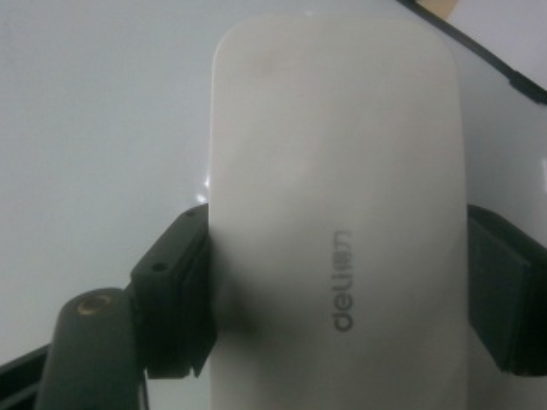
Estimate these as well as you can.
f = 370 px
Operator: Tell me the distance between the camera and the white eraser at x=335, y=231.
Robot: approx. 3.4 inches
Operator: Estimate the camera's range to the surface at x=301, y=158.
Robot: approx. 3.5 inches
Operator: Ranking the surface at x=247, y=279 and the surface at x=508, y=135 by distance from the camera, which comes out farther?
Robot: the surface at x=508, y=135
Operator: Which is nearer to us in this shot, the surface at x=515, y=125 or the surface at x=163, y=369?
Robot: the surface at x=163, y=369
Operator: From the surface at x=301, y=158, how far is the white eraser at x=335, y=231?
Robot: approx. 0.8 inches
Operator: Estimate the camera's range to the surface at x=286, y=81.
Robot: approx. 3.6 inches
